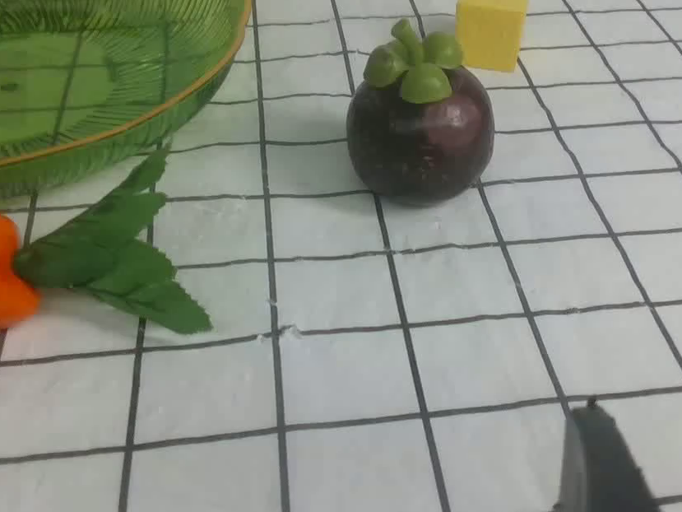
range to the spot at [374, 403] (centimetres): 25
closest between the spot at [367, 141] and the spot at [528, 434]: spot at [528, 434]
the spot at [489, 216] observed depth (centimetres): 31
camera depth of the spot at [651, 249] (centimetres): 30
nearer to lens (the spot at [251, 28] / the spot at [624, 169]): spot at [624, 169]
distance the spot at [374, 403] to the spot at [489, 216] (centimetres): 11
